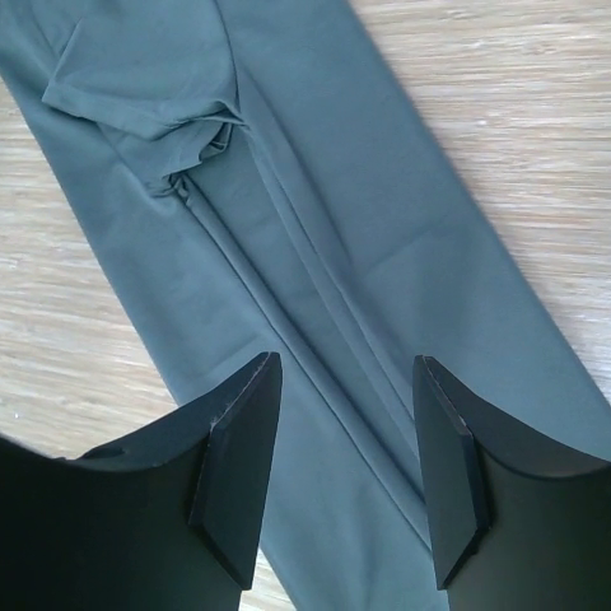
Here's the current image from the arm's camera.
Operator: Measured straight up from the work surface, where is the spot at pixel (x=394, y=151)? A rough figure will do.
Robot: Its height is 0 mm.
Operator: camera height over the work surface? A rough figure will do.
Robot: It's 277 mm up.
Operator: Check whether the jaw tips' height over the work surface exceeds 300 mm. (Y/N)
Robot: N
